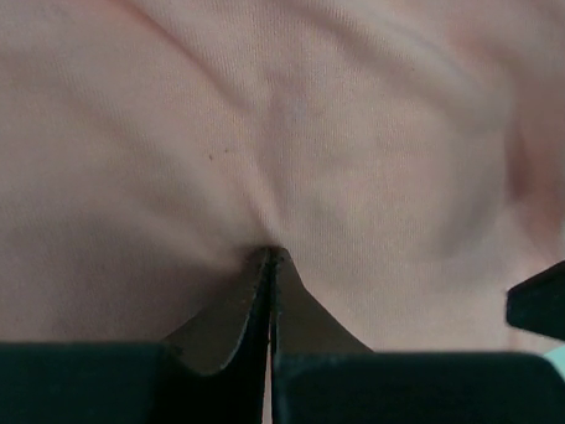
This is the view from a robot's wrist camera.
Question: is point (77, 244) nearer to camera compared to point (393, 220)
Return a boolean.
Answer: true

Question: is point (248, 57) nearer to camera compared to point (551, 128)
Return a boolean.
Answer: true

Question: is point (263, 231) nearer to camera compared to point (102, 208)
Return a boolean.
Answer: false

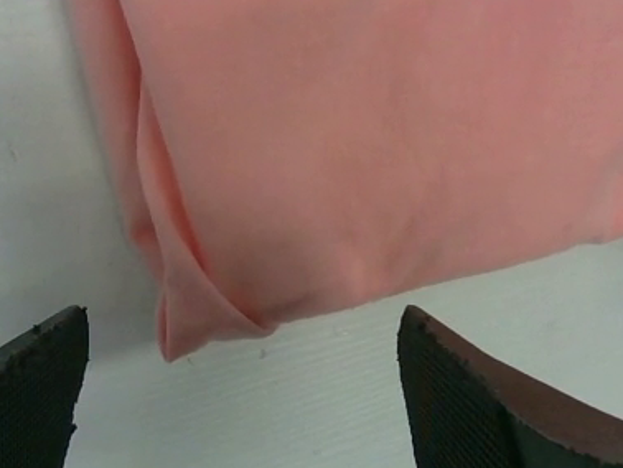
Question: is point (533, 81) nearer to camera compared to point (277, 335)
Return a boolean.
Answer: true

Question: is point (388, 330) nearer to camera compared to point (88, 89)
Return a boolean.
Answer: false

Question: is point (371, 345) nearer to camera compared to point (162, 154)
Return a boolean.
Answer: false

